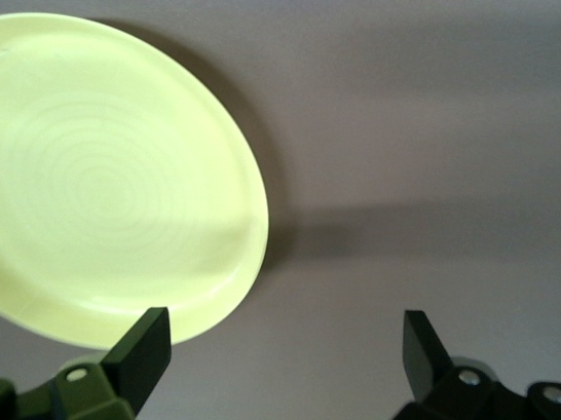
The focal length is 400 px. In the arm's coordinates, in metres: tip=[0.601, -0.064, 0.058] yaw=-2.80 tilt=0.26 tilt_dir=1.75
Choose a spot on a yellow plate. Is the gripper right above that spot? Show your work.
Yellow plate: pixel (125, 198)
Going straight down, the gripper lands at: (300, 244)
Offset right in the image: about -0.092 m
Offset up in the image: about 0.030 m
Image right, in the arm's axes = (cos(yaw), sin(yaw)) = (cos(-2.80), sin(-2.80)) = (-0.942, -0.335)
Image up, in the arm's axes = (-sin(yaw), cos(yaw)) = (0.335, -0.942)
Move = offset right * image right + offset up * image up = -0.092 * (-0.942, -0.335) + 0.030 * (0.335, -0.942) = (0.097, 0.003) m
New position = tip + move = (0.601, -0.064) + (0.097, 0.003) = (0.698, -0.061) m
Length of the move = sqrt(0.097^2 + 0.003^2) = 0.097 m
Lined up (within 0.02 m)? 0.097 >= 0.02, so no
